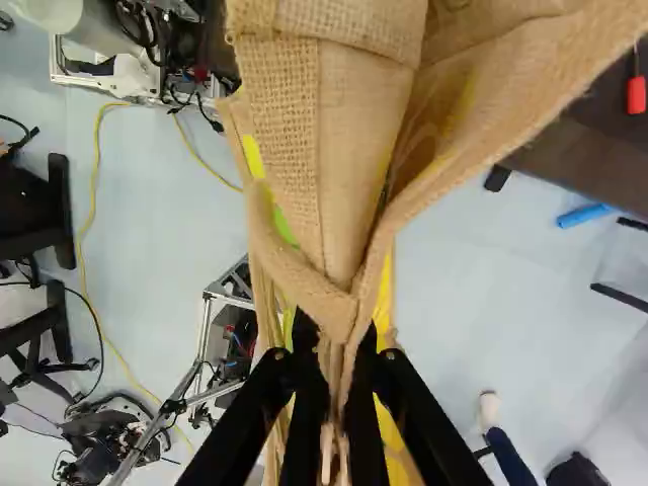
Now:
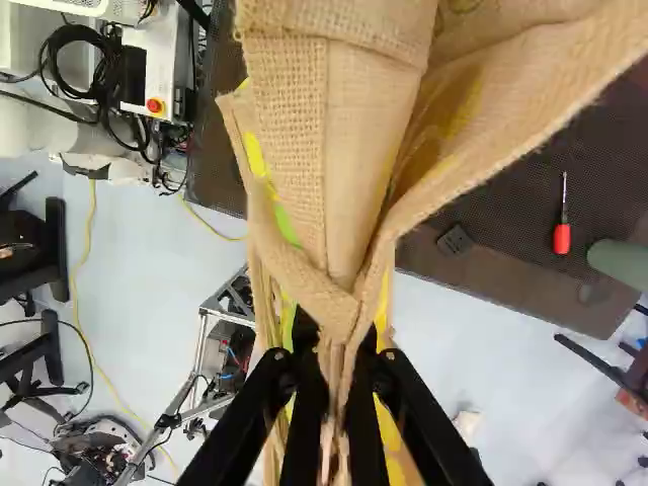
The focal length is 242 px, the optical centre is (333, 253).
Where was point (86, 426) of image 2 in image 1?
[98, 406]
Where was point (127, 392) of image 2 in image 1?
[139, 366]
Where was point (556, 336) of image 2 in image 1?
[593, 286]
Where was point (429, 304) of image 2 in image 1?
[457, 255]
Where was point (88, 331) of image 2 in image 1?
[97, 304]
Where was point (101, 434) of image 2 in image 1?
[114, 413]
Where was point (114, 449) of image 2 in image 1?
[128, 427]
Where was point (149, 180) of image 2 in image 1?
[156, 92]
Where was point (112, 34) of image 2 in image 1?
out of view
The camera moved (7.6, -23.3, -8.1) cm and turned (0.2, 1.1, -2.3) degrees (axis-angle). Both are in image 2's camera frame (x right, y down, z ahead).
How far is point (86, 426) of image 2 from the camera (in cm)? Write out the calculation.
Same point in image 1: (98, 406)
Lens distortion: too large to triangulate
Depth ≈ 153.2 cm
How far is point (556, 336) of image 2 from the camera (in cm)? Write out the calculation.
Same point in image 1: (593, 286)
Lens distortion: too large to triangulate
Depth ≈ 129.7 cm
